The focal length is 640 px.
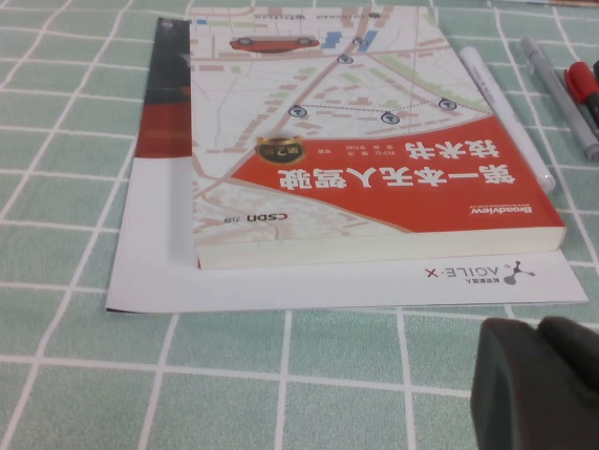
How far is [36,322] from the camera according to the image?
29.0cm

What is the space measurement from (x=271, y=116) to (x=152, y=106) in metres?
0.085

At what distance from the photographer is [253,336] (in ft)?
0.924

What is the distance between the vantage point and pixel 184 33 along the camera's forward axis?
19.82 inches

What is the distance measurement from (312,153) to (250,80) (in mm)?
101

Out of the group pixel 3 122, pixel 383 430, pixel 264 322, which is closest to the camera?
pixel 383 430

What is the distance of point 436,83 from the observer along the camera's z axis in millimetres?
422

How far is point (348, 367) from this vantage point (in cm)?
26.9

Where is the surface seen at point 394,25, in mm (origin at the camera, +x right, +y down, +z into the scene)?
(73, -153, 492)

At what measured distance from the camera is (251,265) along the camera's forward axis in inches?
12.26

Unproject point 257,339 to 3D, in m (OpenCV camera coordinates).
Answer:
(-0.018, 0.050, 0.280)

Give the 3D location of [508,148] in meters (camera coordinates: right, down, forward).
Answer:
(0.117, -0.043, 0.362)

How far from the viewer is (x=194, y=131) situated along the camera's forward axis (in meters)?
0.383

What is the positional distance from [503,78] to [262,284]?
0.258 metres

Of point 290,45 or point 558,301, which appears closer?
point 558,301

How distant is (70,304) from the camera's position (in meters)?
0.297

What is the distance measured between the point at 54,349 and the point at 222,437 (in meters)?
0.089

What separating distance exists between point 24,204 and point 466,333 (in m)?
0.243

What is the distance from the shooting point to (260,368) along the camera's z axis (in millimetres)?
269

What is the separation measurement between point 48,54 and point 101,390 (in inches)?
12.31

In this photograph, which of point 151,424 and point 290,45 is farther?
point 290,45

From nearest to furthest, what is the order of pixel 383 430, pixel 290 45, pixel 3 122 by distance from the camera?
pixel 383 430, pixel 3 122, pixel 290 45

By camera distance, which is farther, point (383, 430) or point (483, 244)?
point (483, 244)
